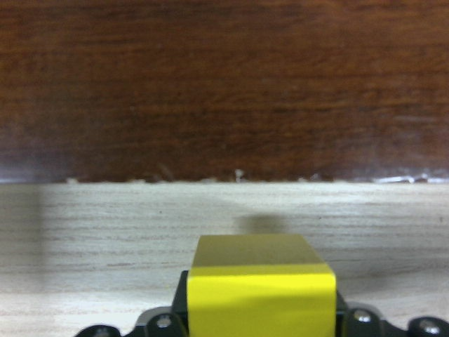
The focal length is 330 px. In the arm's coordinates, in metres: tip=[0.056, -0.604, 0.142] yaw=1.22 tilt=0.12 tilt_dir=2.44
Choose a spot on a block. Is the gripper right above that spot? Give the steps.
Block: pixel (261, 284)
Spot straight below the gripper: (251, 286)
Gap right in the picture ~ -0.002 m
Gap up in the picture ~ 0.021 m
Picture right, in the arm's axes = (cos(yaw), sin(yaw)) = (cos(1.22), sin(1.22)) = (0.344, 0.939)
Picture up, in the arm's axes = (-sin(yaw), cos(yaw)) = (-0.939, 0.344)
Move = gap right * picture right + gap up * picture up = -0.002 * (0.344, 0.939) + 0.021 * (-0.939, 0.344) = (-0.020, 0.005) m
New position = tip + move = (0.056, -0.604) + (-0.020, 0.005) = (0.036, -0.599) m
Length of the move = sqrt((-0.020)**2 + 0.005**2) = 0.021 m
Lined up (within 0.02 m)? 0.021 >= 0.02, so no
